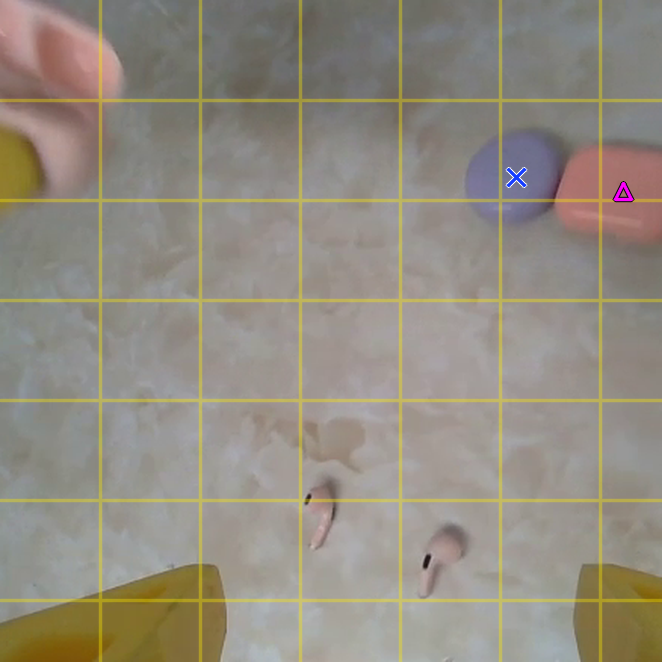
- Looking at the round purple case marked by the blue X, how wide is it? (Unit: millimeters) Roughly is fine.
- Somewhere near 48 mm.
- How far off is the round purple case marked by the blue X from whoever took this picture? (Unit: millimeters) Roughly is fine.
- Its depth is about 303 mm.
